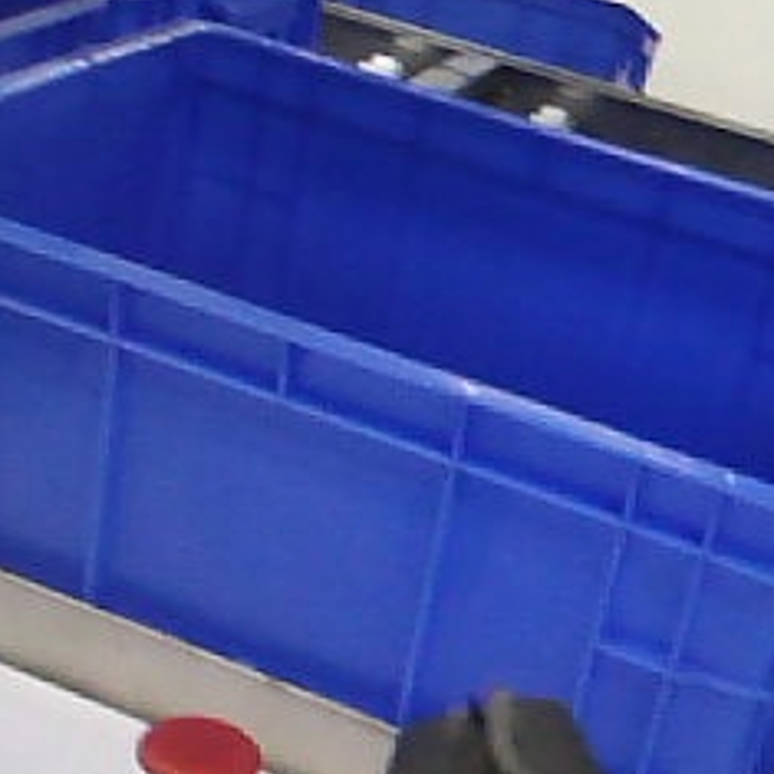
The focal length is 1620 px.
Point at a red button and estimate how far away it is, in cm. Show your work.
Position in the image: (199, 759)
Edges: (139, 759), (261, 759)
Apparent size = 261 − 139 = 122 px
Physical size ≈ 3.7 cm
Depth = focal length × physical size ÷ apparent size = 1620 × 3.7 ÷ 122 = 49.1 cm
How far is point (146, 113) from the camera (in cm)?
86.0
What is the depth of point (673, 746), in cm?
58.7
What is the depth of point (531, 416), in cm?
55.4
